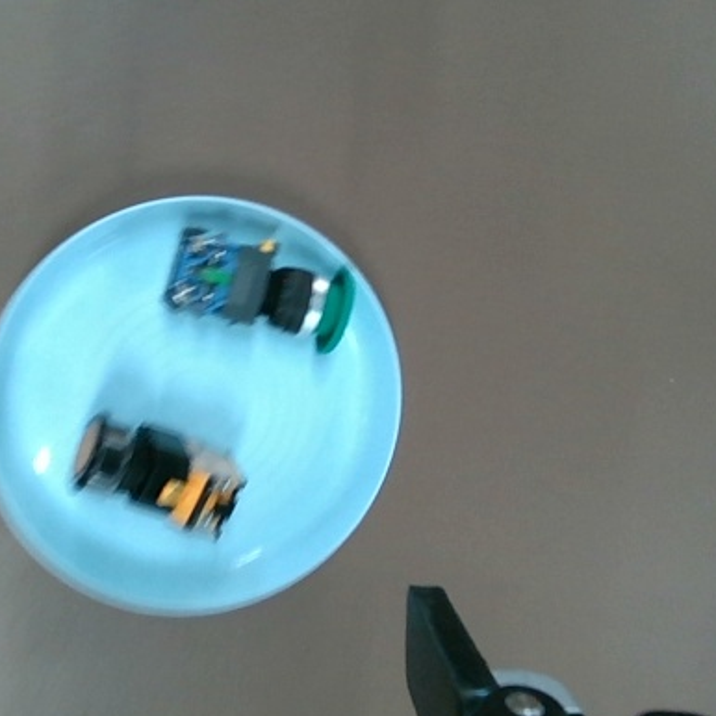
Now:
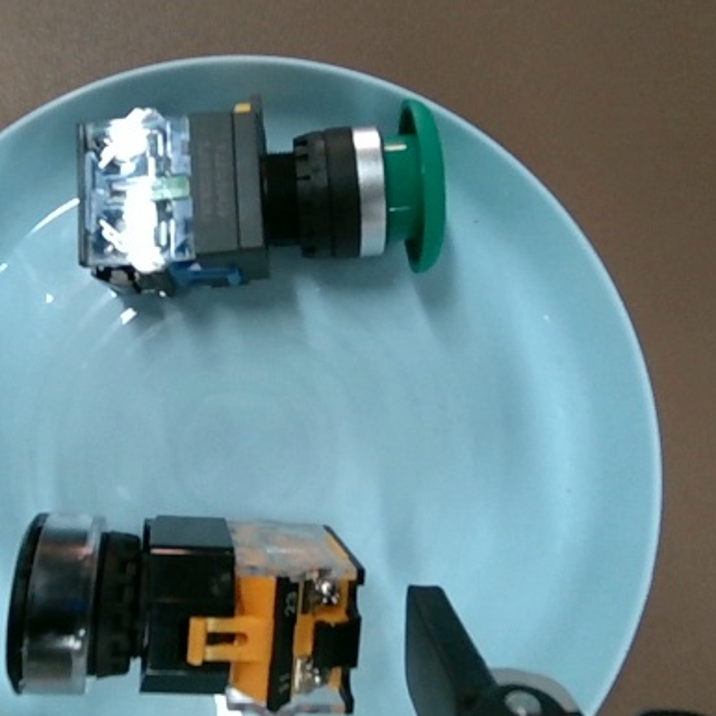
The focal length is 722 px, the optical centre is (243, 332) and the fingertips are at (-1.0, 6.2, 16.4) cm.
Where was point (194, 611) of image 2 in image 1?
[168, 480]
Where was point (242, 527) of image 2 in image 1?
[191, 440]
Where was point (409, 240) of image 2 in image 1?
[321, 334]
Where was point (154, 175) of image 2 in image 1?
[214, 267]
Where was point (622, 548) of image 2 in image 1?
[359, 495]
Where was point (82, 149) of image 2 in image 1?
[181, 240]
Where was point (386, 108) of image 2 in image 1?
[336, 262]
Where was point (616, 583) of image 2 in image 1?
[349, 511]
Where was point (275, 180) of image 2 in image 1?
[271, 285]
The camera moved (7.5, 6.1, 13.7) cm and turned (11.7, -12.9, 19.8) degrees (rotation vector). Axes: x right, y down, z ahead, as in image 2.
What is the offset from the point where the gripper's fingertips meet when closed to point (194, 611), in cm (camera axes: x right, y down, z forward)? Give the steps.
In image 1: (168, 480)
Lens distortion: small
Without the rotation = (168, 480) rotated by (-11.7, 12.9, -19.8) degrees = (415, 632)
Disparity in x = 415 - 194 = 221 px
Pixels from centre = 415 - 243 = 172 px
Depth = (focal length * move right - pixels from centre * move ahead) / disparity = (722 * 7.5 - 172 * 13.7) / 221 = (5415 - 2356.4) / 221 = 3058.6 / 221 = 13.8 cm
Right of the camera = (x - centre x) * depth / focal length = (194 - 243) * 13.8 / 722 = -0.9 cm
Down from the camera = (y - centre y) * depth / focal length = (611 - 332) * 13.8 / 722 = 5.3 cm
From the fingertips = (right, down, depth) - fingertips = (-0.9, 5.3, 13.8) - (-1.0, 6.2, 16.4) = (0.1, -0.9, -2.6) cm
If I closed now, would that point be between the fingertips? maybe
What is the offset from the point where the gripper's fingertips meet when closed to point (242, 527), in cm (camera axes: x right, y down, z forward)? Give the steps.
In image 1: (191, 440)
Lens distortion: small
Without the rotation = (191, 440) rotated by (-11.7, 12.9, -19.8) degrees = (423, 581)
Disparity in x = 423 - 242 = 181 px
Pixels from centre = 423 - 243 = 180 px
Depth = (focal length * move right - pixels from centre * move ahead) / disparity = (722 * 7.5 - 180 * 13.7) / 181 = (5415 - 2466) / 181 = 2949 / 181 = 16.3 cm
Right of the camera = (x - centre x) * depth / focal length = (242 - 243) * 16.3 / 722 = 0.0 cm
Down from the camera = (y - centre y) * depth / focal length = (527 - 332) * 16.3 / 722 = 4.4 cm
From the fingertips = (right, down, depth) - fingertips = (0.0, 4.4, 16.3) - (-1.0, 6.2, 16.4) = (1.0, -1.8, -0.1) cm
If I closed now, would that point be between the fingertips? maybe
